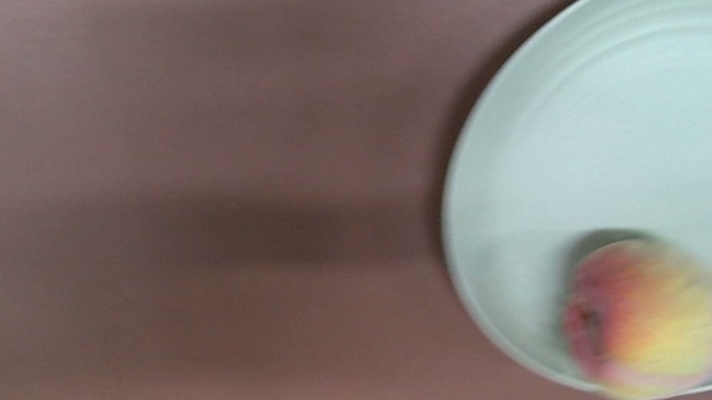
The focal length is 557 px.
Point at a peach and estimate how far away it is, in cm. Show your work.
Pixel: (647, 317)
Endpoints: (620, 241), (671, 394)
Apparent size = sqrt((671 - 620)^2 + (394 - 241)^2) = 161 px
True size: about 7.9 cm
Distance = focal length * true size / apparent size = 557 * 7.9 / 161 = 27.3 cm
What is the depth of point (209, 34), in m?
0.285
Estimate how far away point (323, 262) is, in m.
0.337
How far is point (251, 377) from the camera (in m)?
0.382
